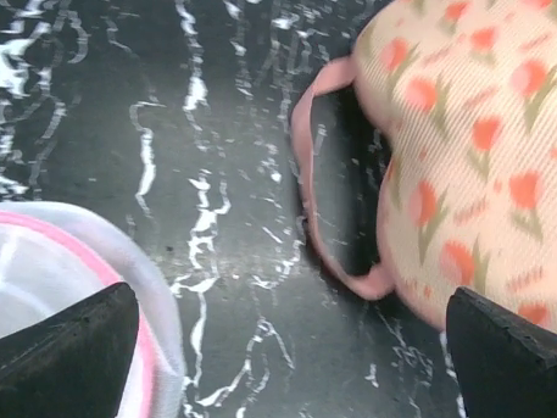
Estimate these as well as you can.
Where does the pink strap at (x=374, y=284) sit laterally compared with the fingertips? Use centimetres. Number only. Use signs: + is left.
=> -5.8
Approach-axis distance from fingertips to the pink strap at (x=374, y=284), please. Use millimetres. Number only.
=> 134
